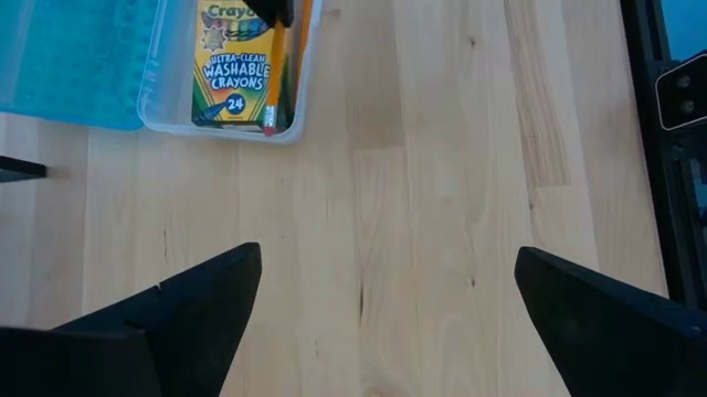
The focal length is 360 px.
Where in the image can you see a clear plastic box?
[289, 110]

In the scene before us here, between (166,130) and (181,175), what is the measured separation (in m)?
0.04

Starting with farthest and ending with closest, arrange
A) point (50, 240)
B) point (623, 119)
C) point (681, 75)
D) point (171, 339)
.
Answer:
point (50, 240), point (623, 119), point (681, 75), point (171, 339)

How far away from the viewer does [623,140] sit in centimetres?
27.7

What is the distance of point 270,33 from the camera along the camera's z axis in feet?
0.88

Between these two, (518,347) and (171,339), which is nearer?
(171,339)

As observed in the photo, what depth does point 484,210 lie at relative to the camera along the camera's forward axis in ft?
0.91

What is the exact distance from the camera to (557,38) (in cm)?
29.3

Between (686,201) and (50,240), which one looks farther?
(50,240)

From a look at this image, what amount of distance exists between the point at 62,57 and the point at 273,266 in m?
0.26

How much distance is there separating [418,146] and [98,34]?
30.2 cm

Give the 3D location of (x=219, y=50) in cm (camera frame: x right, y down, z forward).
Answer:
(-10.4, -11.6, 27.1)

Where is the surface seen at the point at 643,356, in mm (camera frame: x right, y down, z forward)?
(52, 28, 64)

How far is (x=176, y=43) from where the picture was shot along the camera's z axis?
308 millimetres

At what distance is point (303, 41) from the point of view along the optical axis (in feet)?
0.90

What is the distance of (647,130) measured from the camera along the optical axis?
0.902 ft

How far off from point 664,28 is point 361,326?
33.7 cm

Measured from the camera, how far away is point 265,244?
29.0cm
